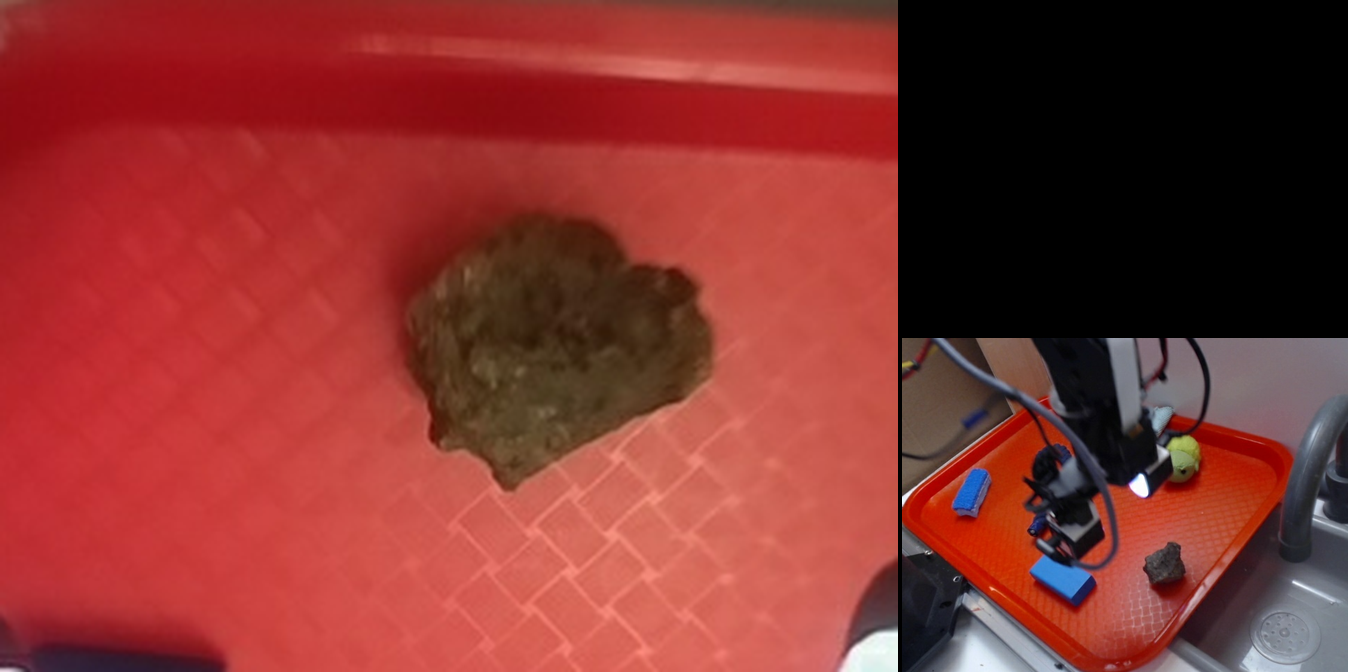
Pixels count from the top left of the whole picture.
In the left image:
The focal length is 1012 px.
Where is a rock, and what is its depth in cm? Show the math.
Position in the image: (553, 346)
Endpoints: (495, 231), (602, 434)
Size in the image = sqrt((602 - 495)^2 + (434 - 231)^2) = 229 px
True size: about 3.2 cm
Distance = focal length * true size / size in the image = 1012 * 3.2 / 229 = 14.1 cm
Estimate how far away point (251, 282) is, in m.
0.163
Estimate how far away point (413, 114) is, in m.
0.158
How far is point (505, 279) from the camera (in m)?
0.138
